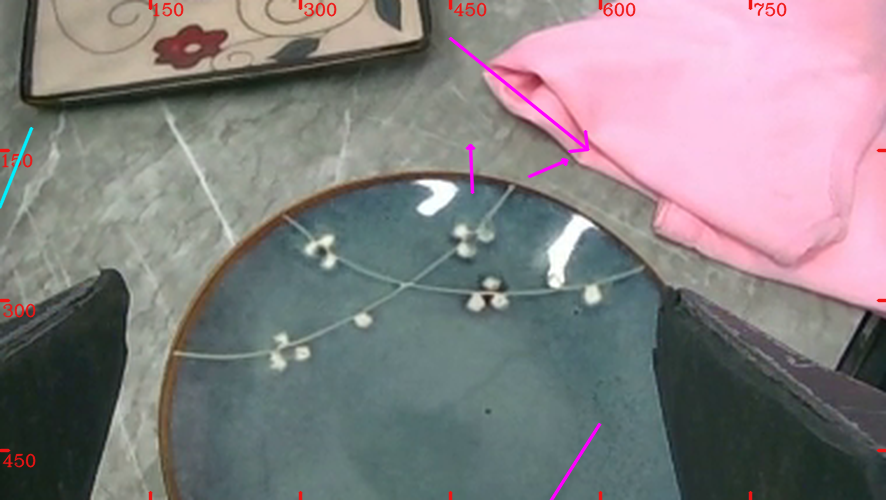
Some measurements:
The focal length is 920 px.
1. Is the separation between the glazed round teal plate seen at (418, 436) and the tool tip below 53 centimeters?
yep
